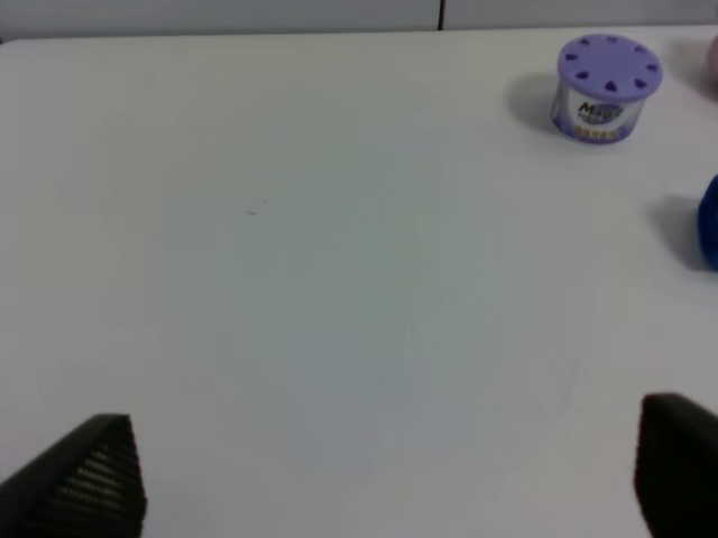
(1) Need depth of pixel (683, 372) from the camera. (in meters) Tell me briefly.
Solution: Pixel (683, 372) is at a depth of 0.406 m.
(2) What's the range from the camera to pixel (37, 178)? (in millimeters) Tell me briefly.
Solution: The distance from the camera to pixel (37, 178) is 496 mm.
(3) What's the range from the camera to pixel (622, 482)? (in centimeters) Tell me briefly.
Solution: The distance between the lens and pixel (622, 482) is 36.2 cm.
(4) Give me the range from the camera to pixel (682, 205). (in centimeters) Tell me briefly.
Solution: From the viewpoint of this photo, pixel (682, 205) is 49.6 cm away.
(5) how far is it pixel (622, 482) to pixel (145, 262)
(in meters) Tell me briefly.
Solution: Pixel (145, 262) lies at a distance from pixel (622, 482) of about 0.316 m.
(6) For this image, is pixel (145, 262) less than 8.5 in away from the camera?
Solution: No
